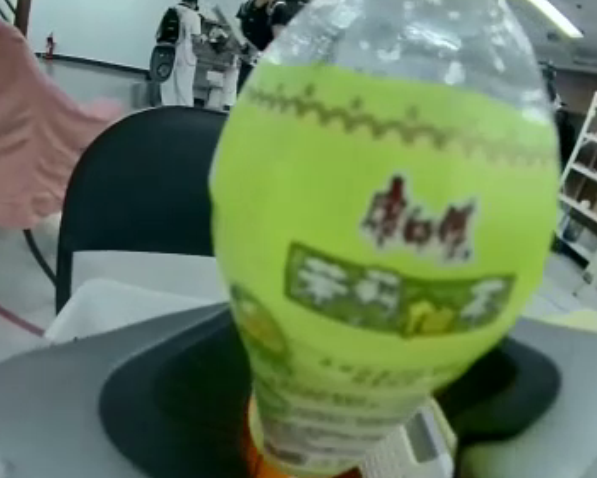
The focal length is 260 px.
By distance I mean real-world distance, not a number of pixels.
Straight-line distance, point (293, 298) to point (480, 245): 2.0 inches.
Straight-line distance, point (361, 349) to point (317, 177): 2.0 inches.
Straight-line distance, point (495, 65) to point (135, 133): 13.3 inches.
